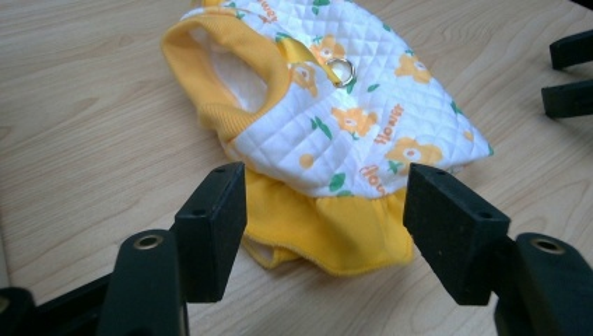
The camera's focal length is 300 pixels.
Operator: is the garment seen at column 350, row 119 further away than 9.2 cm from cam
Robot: yes
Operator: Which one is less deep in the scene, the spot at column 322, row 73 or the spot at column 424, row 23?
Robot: the spot at column 322, row 73
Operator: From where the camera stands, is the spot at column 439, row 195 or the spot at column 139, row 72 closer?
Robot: the spot at column 439, row 195
